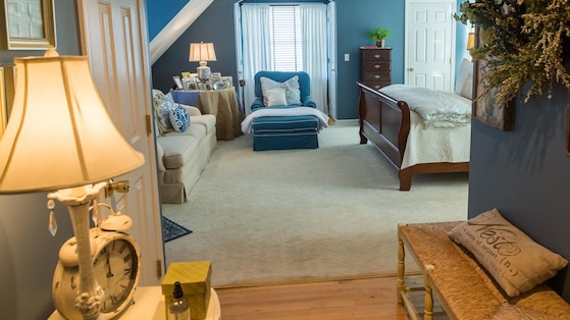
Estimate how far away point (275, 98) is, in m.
6.246
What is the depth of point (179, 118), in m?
4.488
